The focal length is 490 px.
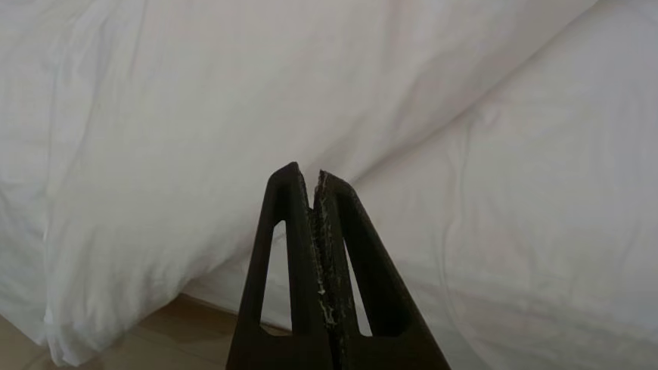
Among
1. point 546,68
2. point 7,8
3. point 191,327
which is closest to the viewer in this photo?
point 546,68

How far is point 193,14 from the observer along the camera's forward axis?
0.405 metres

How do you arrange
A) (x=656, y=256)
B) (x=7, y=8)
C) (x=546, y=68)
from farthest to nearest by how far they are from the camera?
(x=7, y=8) > (x=546, y=68) > (x=656, y=256)

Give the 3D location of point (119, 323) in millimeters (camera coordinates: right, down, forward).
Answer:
(-227, 150, 502)

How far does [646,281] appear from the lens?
0.347 m

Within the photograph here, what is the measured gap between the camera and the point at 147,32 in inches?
16.36

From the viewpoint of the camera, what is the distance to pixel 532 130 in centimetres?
40.6

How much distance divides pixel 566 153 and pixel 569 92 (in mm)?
57

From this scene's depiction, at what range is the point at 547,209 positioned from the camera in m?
0.378

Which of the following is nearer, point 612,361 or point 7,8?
point 612,361

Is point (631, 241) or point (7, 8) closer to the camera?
point (631, 241)

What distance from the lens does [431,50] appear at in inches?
14.53

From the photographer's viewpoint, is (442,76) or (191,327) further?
(191,327)

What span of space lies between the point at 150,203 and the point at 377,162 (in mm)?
196

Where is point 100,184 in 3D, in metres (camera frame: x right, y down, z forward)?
(-0.206, -0.001, 0.423)

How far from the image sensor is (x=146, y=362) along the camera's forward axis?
0.983 meters

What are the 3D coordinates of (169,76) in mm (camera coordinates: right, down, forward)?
(-134, -91, 403)

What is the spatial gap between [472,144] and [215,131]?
208 mm

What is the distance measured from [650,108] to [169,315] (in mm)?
923

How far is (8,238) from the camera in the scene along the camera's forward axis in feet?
1.785

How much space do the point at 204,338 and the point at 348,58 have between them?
777mm

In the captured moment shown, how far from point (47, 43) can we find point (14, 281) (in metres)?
0.299

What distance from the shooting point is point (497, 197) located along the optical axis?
0.390 metres
